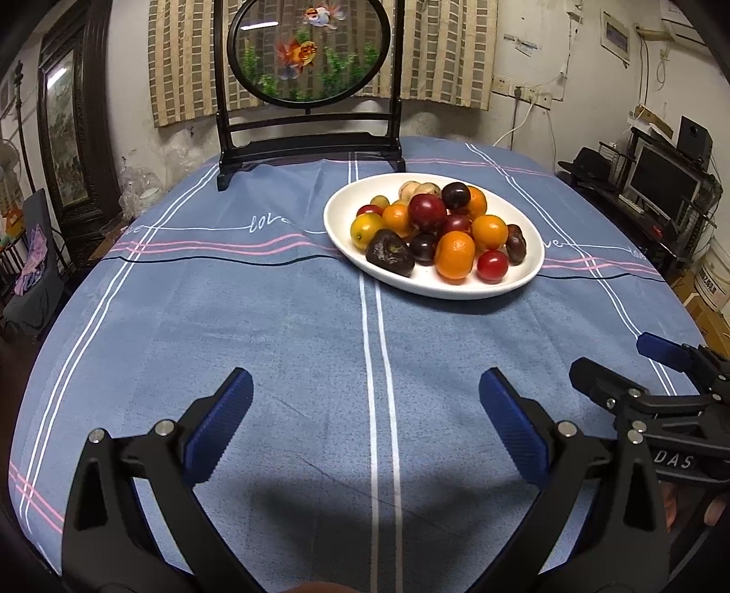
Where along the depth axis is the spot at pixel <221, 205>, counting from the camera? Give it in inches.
Looks like 15.2 inches.

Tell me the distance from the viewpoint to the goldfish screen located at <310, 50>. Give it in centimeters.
Roughly 36.7 centimeters.

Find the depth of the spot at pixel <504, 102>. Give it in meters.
It's about 0.940 meters away.

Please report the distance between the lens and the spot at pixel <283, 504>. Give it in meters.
Roughly 0.123 meters from the viewpoint.

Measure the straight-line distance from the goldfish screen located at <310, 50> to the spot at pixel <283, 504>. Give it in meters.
My estimate is 0.615 meters.

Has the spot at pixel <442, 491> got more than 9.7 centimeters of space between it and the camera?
Yes.

